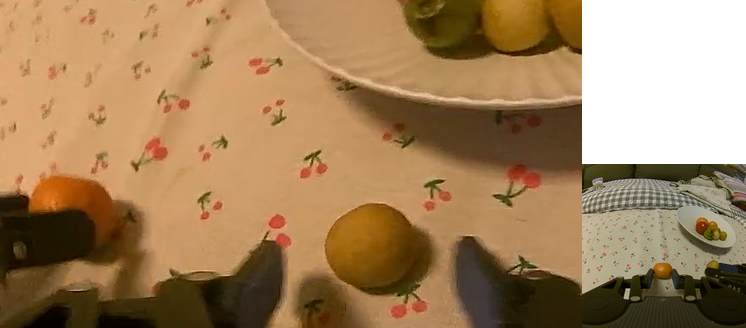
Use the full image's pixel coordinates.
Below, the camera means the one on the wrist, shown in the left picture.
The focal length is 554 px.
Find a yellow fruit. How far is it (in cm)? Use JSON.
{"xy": [371, 245], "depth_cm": 15.9}
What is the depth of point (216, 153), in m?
0.225
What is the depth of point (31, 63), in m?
0.315
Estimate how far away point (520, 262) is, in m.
0.165
